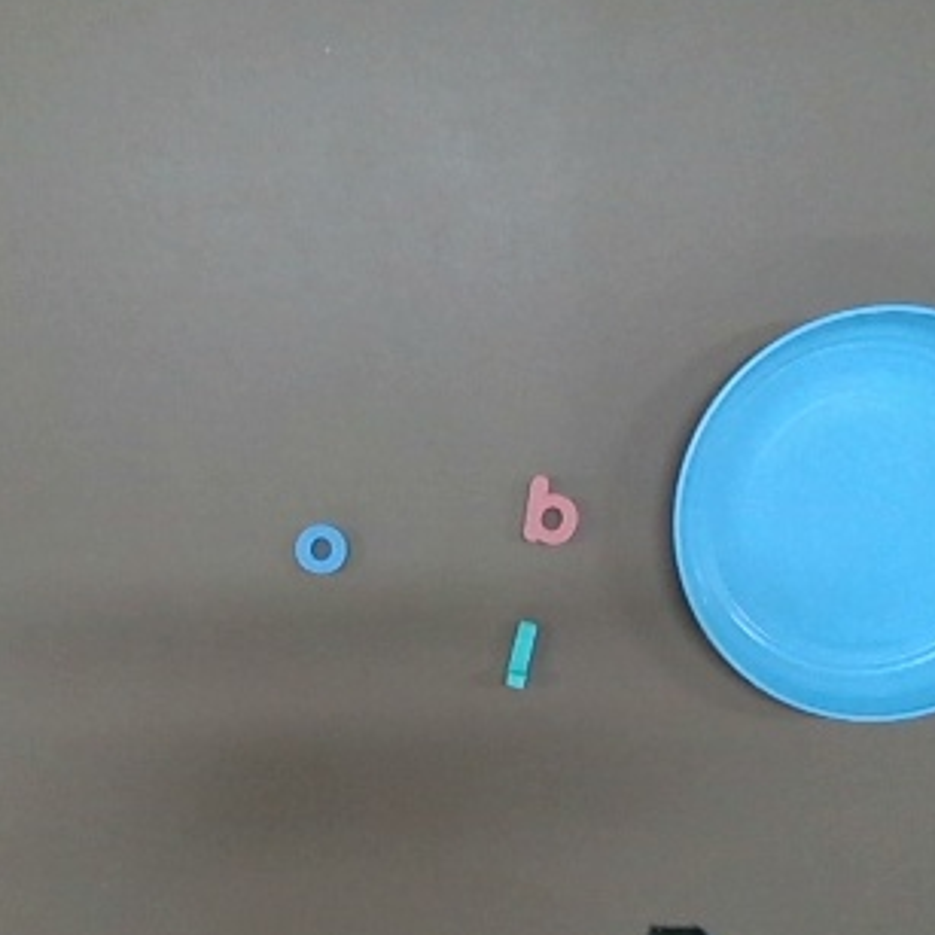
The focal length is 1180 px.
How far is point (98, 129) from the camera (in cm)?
56.0
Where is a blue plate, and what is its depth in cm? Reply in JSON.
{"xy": [884, 491], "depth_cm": 57.0}
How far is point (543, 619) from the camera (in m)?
0.586
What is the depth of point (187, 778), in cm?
60.0
